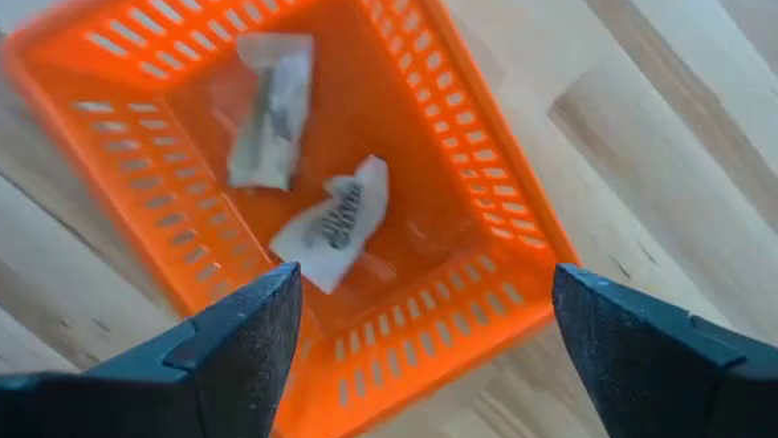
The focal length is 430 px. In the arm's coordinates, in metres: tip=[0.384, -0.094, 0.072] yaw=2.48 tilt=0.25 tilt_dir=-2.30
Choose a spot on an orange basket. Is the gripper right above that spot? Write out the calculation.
Orange basket: pixel (127, 71)
Going straight down, the gripper lands at: (412, 230)
Gap right in the image ≈ -0.099 m
Gap up in the image ≈ 0.061 m
Image right, in the arm's axes = (cos(yaw), sin(yaw)) = (cos(2.48), sin(2.48)) = (-0.789, 0.614)
Image up, in the arm's axes = (-sin(yaw), cos(yaw)) = (-0.614, -0.789)
Move = gap right × image right + gap up × image up = -0.099 × (-0.789, 0.614) + 0.061 × (-0.614, -0.789) = (0.041, -0.109) m
Goal = tip + move = (0.384, -0.094) + (0.041, -0.109) = (0.425, -0.203) m
Distance to move = √(0.041² + (-0.109)²) = 0.116 m
Lined up (within 0.02 m)? 0.116 ≥ 0.02, so no
